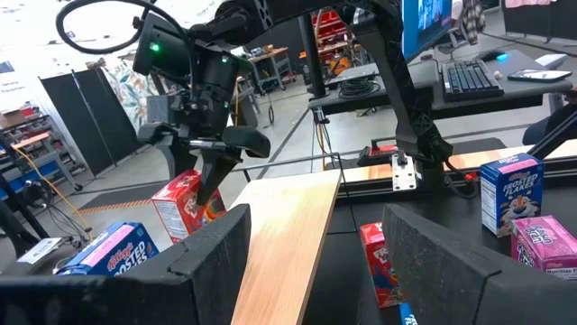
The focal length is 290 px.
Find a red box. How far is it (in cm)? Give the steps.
Pixel: (388, 288)
Edge pixels: (368, 224), (392, 305)
Size in pixels = √((392 - 368)² + (305 - 224)²) = 84 px
Physical size ≈ 12.7 cm
Distance from the camera = focal length · physical size / size in pixels = 290 · 12.7 / 84 = 43.8 cm
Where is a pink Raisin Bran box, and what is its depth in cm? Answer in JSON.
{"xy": [544, 244], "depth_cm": 30.5}
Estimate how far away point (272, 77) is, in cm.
544.0
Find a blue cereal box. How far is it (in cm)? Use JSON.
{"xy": [511, 175], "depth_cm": 43.6}
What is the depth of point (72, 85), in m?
4.25
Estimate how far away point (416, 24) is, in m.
0.87
